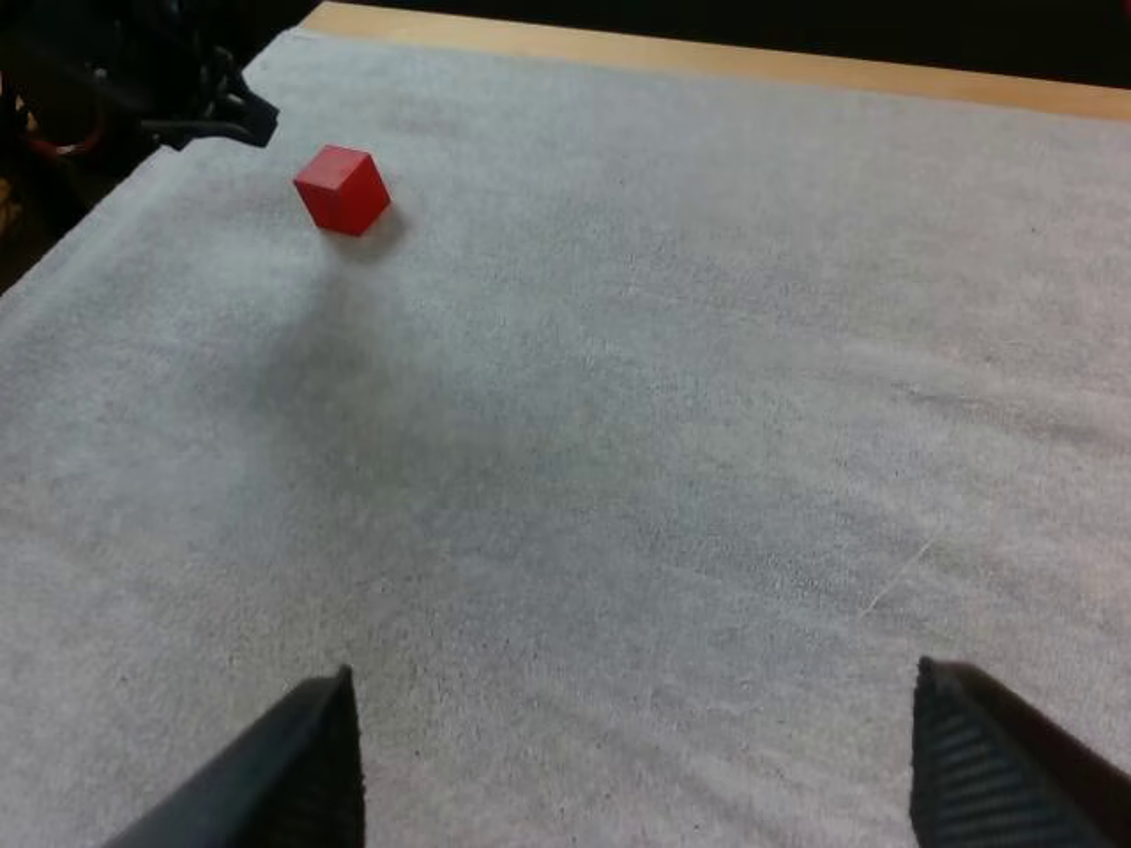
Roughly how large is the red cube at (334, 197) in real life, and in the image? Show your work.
Actual size ≈ 5.6 cm
Edge pixels: (314, 219), (372, 160)
Size in pixels = √((372 − 314)² + (219 − 160)²) = 83 px
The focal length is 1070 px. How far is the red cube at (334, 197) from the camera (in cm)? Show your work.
Depth = focal length × actual size / size in pixels = 1070 × 5.6 / 83 = 72.2 cm
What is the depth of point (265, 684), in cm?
51.4
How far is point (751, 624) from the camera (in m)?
0.476
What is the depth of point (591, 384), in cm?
58.7
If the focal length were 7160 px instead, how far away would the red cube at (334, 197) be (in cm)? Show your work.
Depth = focal length × actual size / size in pixels = 7160 × 5.6 / 83 = 483.1 cm
